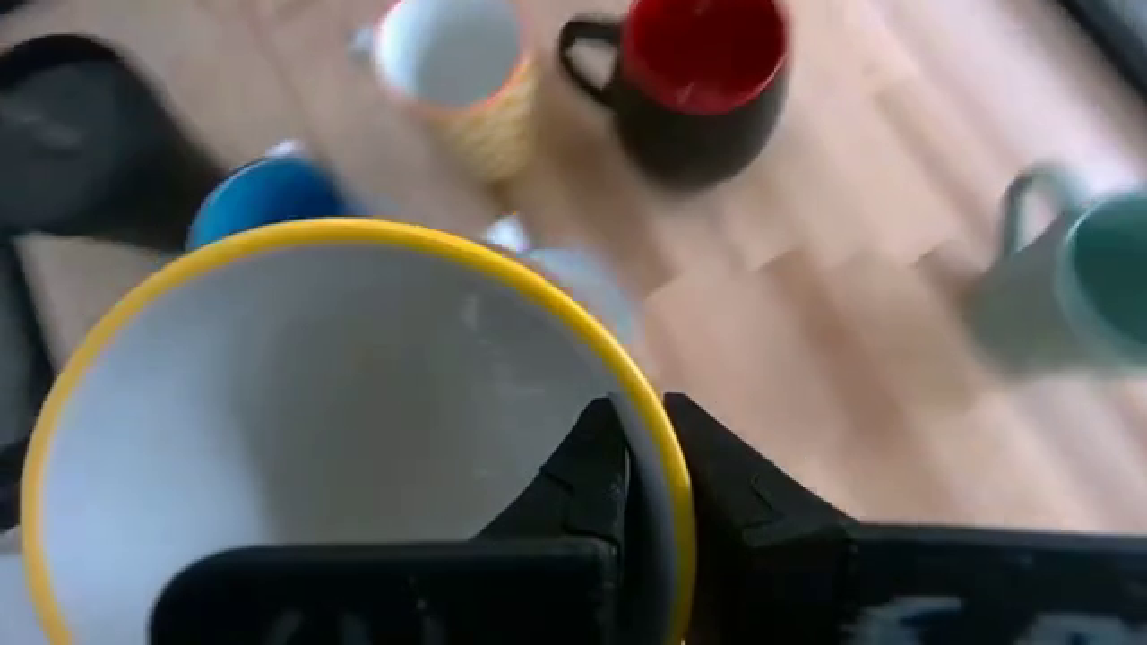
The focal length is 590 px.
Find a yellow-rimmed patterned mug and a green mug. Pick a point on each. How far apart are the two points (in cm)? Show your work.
Yellow-rimmed patterned mug: at (325, 393), depth ≈ 11.9 cm
Green mug: at (1058, 303), depth ≈ 27.4 cm
Difference across the image ≈ 27.8 cm
Depth difference = 27.4 − 11.9 = 15.5 cm
Straight-line distance = √(difference across the image² + depth difference²) = √(27.8² + 15.5²) = 31.8 cm
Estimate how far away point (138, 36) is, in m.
0.452
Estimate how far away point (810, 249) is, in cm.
38.1
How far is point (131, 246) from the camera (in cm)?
38.6
